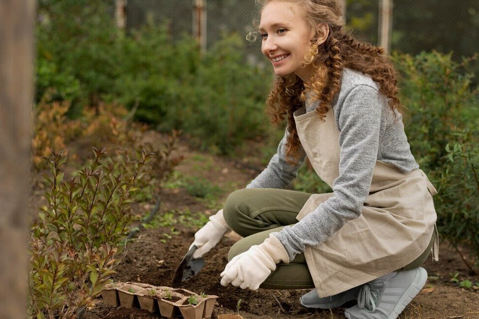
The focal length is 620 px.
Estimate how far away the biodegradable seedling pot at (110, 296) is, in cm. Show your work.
Opposite edges: (110, 282), (110, 307)
Physical span ≈ 9.8 cm
Span in pixels = 307 - 282 = 25 px
Depth = focal length · physical span / span in pixels = 620 · 9.8 / 25 = 243.0 cm
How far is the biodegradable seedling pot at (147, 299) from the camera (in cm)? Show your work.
Opposite edges: (151, 286), (151, 312)
Physical span ≈ 10.4 cm
Span in pixels = 312 - 286 = 26 px
Depth = focal length · physical span / span in pixels = 620 · 10.4 / 26 = 248.0 cm
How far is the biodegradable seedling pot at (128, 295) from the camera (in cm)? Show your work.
Opposite edges: (116, 289), (143, 289)
Physical span ≈ 10.6 cm
Span in pixels = 143 - 116 = 27 px
Depth = focal length · physical span / span in pixels = 620 · 10.6 / 27 = 243.4 cm
